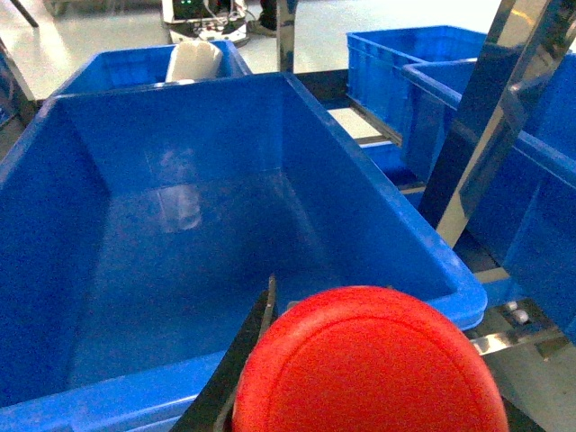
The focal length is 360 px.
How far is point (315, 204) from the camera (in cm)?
50.3
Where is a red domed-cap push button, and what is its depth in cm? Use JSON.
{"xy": [364, 359], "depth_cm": 5.8}
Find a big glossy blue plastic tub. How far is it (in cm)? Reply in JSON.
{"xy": [150, 213], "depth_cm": 57.2}
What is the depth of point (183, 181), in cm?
62.8
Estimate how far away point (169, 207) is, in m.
0.583
